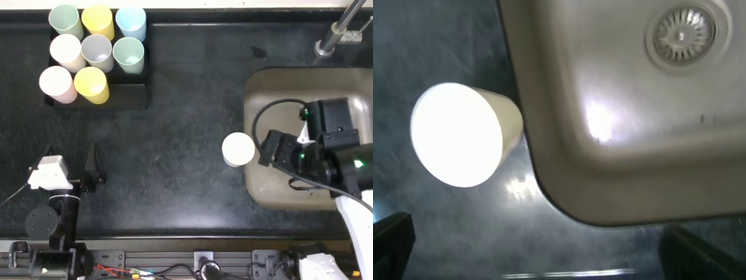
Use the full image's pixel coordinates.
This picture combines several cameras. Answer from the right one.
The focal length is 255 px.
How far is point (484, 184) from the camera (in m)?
0.290
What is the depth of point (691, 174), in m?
0.342
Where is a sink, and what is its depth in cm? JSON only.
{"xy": [653, 133], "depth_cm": 39.9}
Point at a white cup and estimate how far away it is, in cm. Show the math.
Position in the image: (460, 134)
Endpoints: (450, 184), (477, 88)
Size in the image = √((477 − 450)² + (184 − 88)²) = 100 px
Physical size ≈ 7.8 cm
Distance = focal length × physical size ÷ size in the image = 255 × 7.8 ÷ 100 = 19.9 cm
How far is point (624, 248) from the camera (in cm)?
26.4
